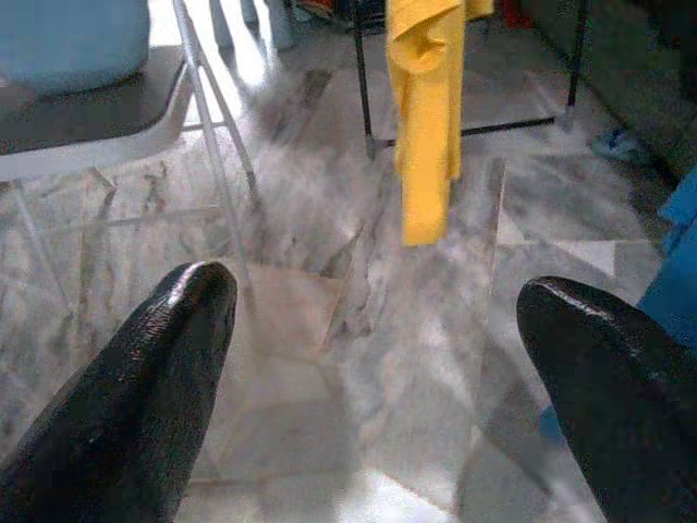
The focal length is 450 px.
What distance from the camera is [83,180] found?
126.8 centimetres

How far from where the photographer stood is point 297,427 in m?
0.784

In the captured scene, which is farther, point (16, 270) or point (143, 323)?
point (16, 270)

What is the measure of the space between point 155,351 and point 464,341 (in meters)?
0.840

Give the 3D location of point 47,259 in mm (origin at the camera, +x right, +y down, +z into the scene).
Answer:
(-635, 1, 917)

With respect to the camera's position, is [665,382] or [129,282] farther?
[129,282]

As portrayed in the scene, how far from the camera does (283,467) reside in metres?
0.741

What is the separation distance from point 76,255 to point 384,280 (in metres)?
0.755

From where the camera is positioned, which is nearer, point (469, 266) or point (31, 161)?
point (31, 161)

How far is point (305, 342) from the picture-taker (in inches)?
34.84

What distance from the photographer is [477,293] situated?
3.009ft

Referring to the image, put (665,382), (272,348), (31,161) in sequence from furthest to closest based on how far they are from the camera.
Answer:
(272,348), (31,161), (665,382)

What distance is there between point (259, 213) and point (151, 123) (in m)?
0.443

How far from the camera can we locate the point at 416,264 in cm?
98.0

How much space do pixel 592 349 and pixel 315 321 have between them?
0.853 m

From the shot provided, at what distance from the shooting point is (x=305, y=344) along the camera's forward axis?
0.883m

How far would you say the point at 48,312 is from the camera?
97.5cm

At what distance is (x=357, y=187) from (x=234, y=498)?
0.749 m

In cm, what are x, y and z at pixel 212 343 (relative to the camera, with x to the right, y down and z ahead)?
(-2.8, 1.7, 8.8)

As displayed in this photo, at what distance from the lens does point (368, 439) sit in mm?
758

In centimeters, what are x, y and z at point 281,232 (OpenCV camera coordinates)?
(-17.2, -6.5, 107.7)

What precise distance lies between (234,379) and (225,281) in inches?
32.01

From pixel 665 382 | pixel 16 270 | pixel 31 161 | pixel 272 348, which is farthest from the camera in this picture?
pixel 16 270
